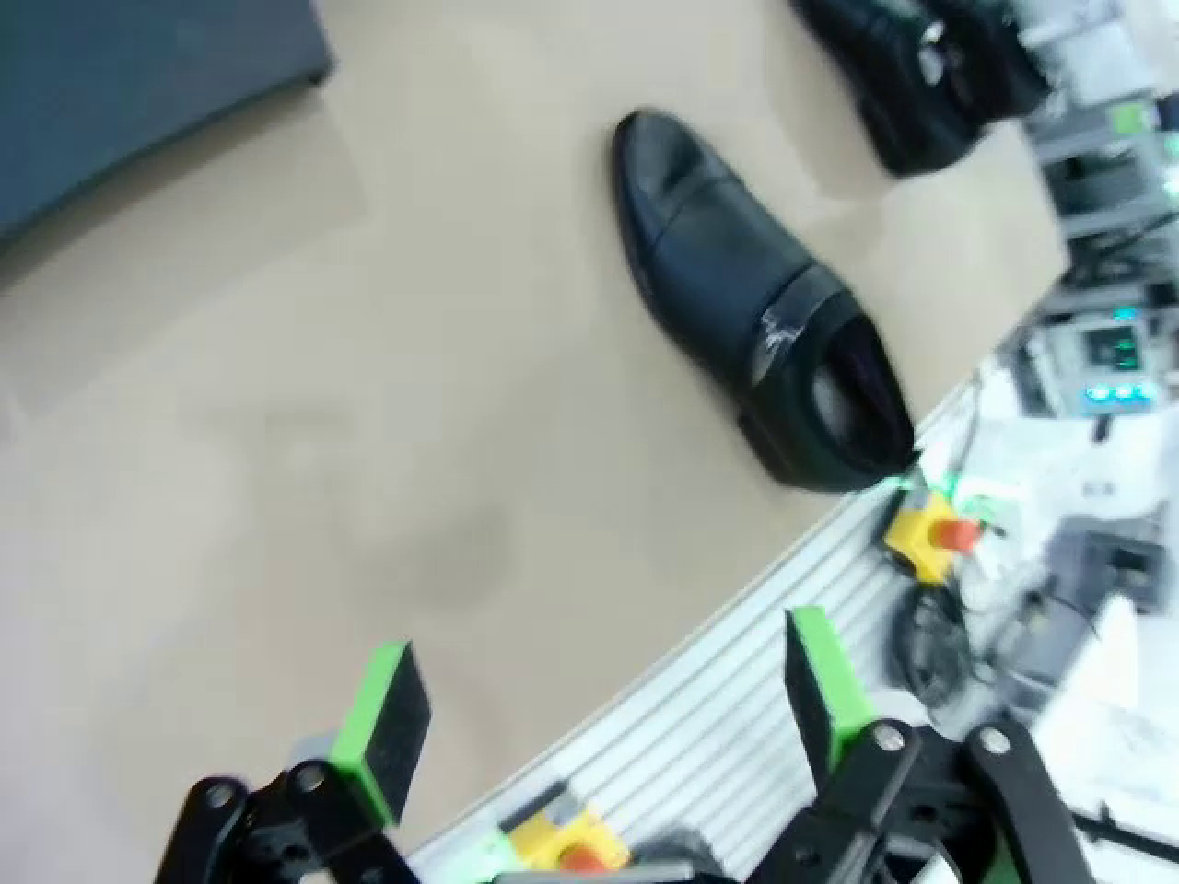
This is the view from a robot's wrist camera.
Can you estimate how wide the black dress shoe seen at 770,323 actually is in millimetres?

About 95 millimetres

